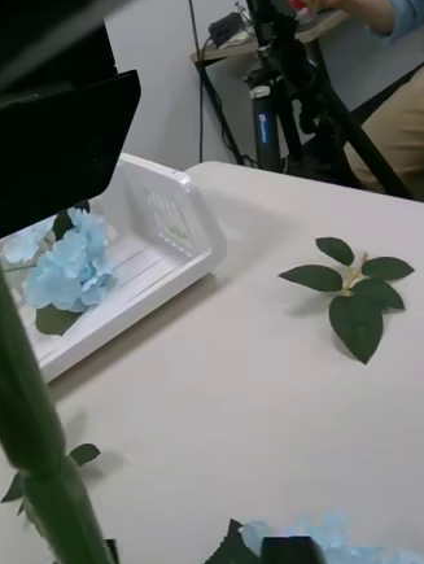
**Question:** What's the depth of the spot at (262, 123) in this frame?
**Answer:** 102.2cm.

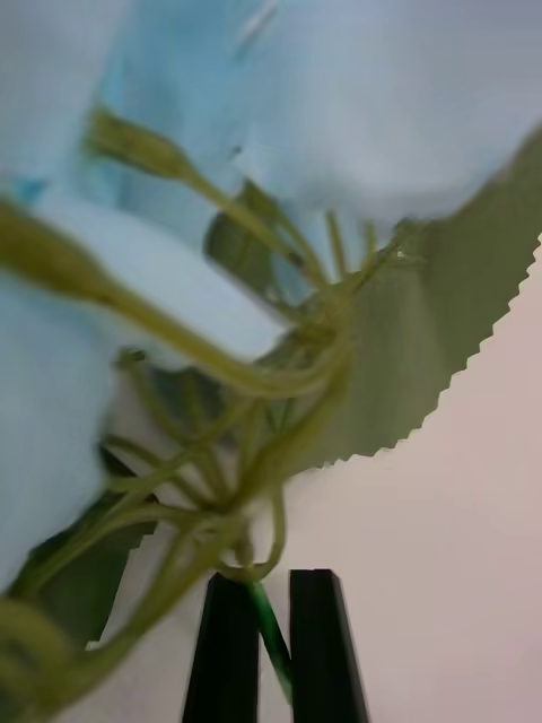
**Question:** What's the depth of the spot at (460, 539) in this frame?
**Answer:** 14.4cm.

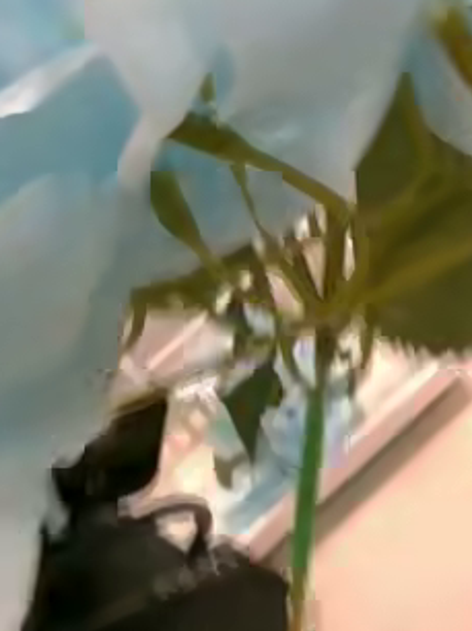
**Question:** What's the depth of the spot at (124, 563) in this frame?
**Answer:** 25.6cm.

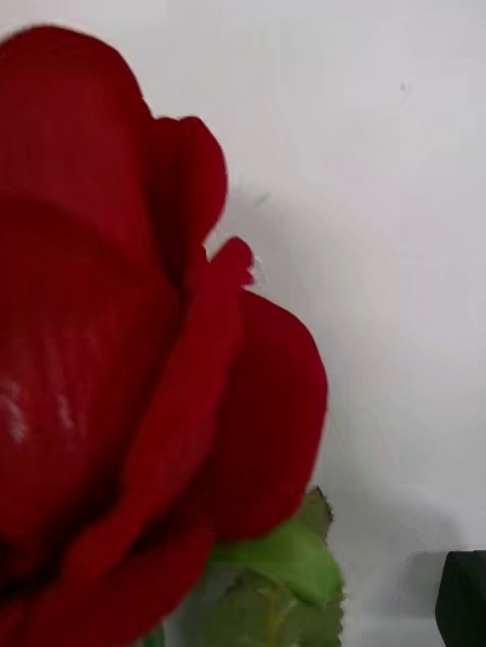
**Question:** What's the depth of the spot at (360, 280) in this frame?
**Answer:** 10.3cm.

